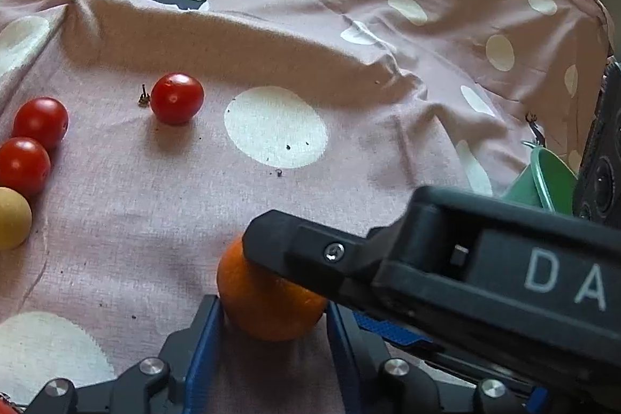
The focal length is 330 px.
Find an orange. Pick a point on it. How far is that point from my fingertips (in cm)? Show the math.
Where the fingertips would meet: pixel (280, 308), depth ~ 13.1 cm
Orange: pixel (264, 306), depth ~ 10.2 cm
Ahead = object depth - fingertip depth = 10.2 - 13.1 = -2.9 cm
Right of the fingertips ~ -0.5 cm
Down from the fingertips ~ -0.8 cm
Total distance = sqrt(ahead**2 + right**2 + down**2) = sqrt((-2.9)**2 + (-0.5)**2 + (-0.8)**2) = 3.0 cm
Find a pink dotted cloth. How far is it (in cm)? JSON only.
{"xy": [173, 247], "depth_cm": 13.4}
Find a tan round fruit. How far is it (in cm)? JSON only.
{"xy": [3, 218], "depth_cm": 9.1}
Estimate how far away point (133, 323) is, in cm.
11.2
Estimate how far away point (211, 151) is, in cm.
16.7
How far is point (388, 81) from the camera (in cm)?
22.9
